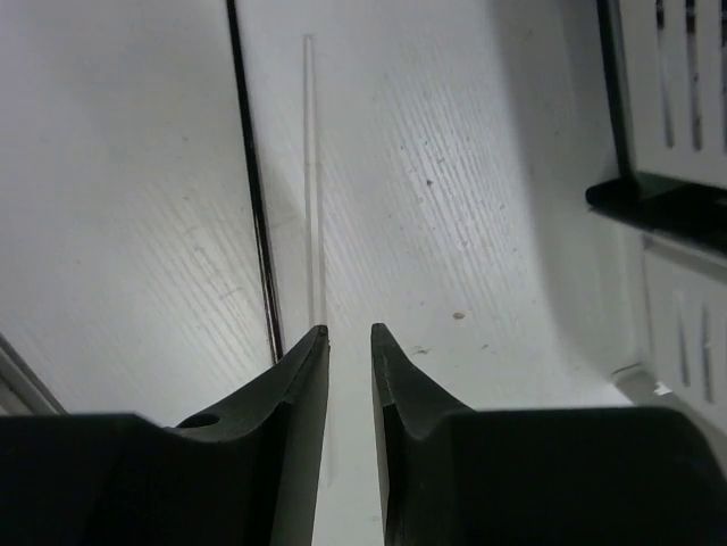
1. Along the viewing direction, how far away is the dark chopstick at (x=252, y=182)?
about 19.7 centimeters
2. How much distance lies between the dark chopstick at (x=252, y=182) and the pale chopstick at (x=309, y=171), point to point?
about 2.5 centimeters
3. Work out how far the point at (x=527, y=377) is from the point at (x=326, y=93).
about 18.0 centimeters
4. What's the spatial distance between the point at (x=142, y=387) and the point at (x=657, y=106)?
about 25.8 centimeters
5. When you look at this photo, can you tell me which of the two, the pale chopstick at (x=309, y=171) or the point at (x=657, y=106), is positioned farther away from the camera that took it?
the pale chopstick at (x=309, y=171)
6. camera to the point at (x=419, y=134) distance pls
about 19.6 centimeters
7. Please determine whether the point at (x=326, y=93) is closer to the camera than the point at (x=142, y=387). Yes or no?
yes
8. what is distance between the point at (x=610, y=339) and the point at (x=419, y=134)
about 15.4 centimeters
